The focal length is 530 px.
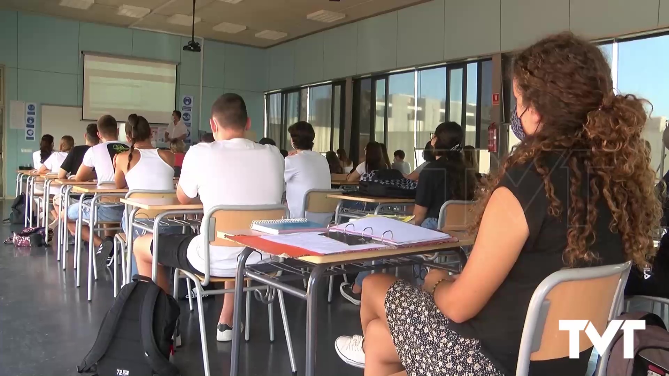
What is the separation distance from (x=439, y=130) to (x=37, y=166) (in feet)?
17.4

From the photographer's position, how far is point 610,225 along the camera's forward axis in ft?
3.53

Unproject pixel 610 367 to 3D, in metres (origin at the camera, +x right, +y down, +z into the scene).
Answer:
(0.70, 0.46, 1.34)

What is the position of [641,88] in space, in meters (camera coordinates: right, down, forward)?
(3.31, -1.07, 5.68)

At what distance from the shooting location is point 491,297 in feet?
3.67

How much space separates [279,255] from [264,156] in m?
1.07

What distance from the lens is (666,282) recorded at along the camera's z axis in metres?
1.60

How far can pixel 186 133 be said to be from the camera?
1041cm

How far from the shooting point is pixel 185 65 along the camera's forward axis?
11.0 meters

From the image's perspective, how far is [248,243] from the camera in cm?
137

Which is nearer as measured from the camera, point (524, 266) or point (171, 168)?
point (524, 266)

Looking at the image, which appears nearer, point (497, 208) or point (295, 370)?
point (497, 208)

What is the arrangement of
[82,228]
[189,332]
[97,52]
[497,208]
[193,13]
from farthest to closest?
1. [97,52]
2. [193,13]
3. [82,228]
4. [189,332]
5. [497,208]

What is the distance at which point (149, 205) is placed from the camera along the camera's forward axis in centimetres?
225

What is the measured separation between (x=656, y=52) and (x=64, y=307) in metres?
6.05

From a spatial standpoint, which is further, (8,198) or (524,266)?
(8,198)

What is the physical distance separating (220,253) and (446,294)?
1.16 metres

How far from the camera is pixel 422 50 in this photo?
8.02 m

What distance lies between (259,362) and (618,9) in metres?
5.57

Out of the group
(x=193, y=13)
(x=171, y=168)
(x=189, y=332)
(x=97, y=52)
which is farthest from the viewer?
(x=97, y=52)

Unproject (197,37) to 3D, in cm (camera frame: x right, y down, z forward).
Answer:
(-283, -310, 1087)

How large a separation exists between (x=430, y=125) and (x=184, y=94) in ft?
17.9

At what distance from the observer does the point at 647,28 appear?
5.54 meters
